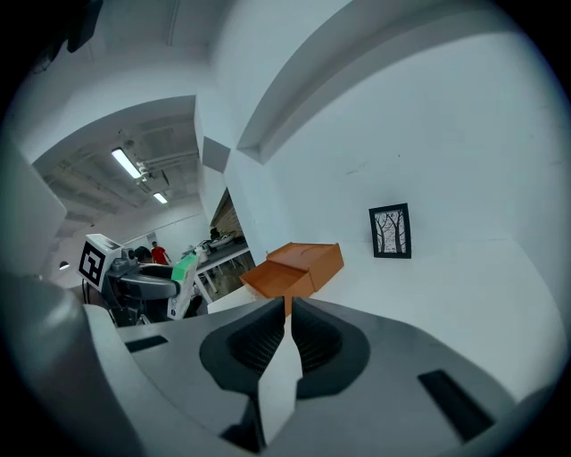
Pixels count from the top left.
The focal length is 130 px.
Q: Tell me if the spot at pixel (172, 275) is nearer to the camera than 20 in. Yes or no?
A: yes
Q: What's the distance to the orange container at (300, 267) from the camera position?
A: 14.4 in
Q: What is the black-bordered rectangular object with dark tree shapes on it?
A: It is a framed picture of bare trees.
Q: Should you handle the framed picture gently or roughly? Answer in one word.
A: Gently
Q: Compare the depth of the spot at pixel (336, 109) and the spot at pixel (260, 107); which is closer to the camera?
A: the spot at pixel (336, 109)
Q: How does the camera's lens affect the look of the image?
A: The wide fisheye lens bends straight lines and leaves the corners dark.
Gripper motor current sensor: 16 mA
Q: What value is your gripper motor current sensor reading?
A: My gripper motor current sensor is reading 16 mA.
